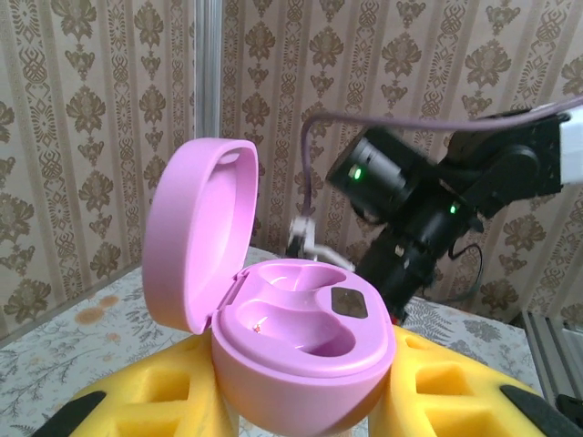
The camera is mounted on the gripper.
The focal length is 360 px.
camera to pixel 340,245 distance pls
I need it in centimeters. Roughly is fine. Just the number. 80
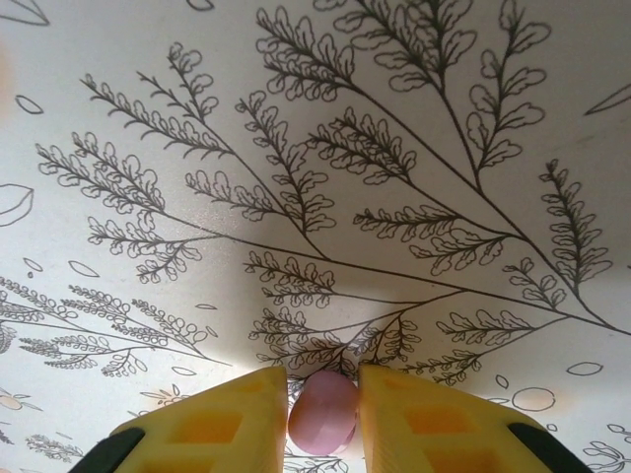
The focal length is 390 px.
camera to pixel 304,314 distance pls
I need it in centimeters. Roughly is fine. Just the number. 8
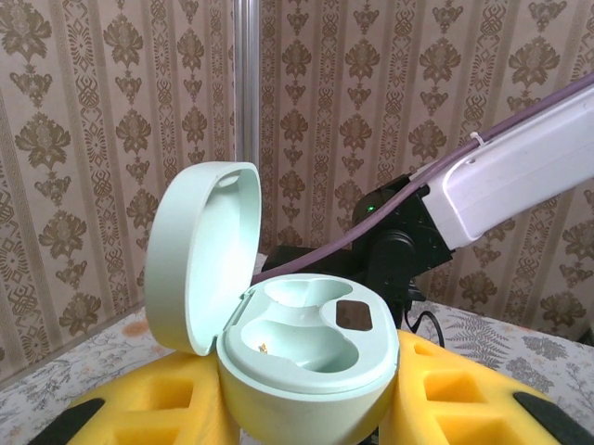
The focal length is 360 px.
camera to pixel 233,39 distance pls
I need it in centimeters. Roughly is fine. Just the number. 76
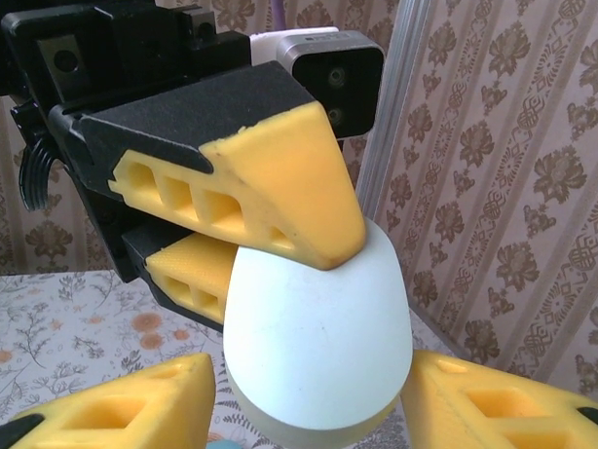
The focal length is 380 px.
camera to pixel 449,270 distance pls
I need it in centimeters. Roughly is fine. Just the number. 65
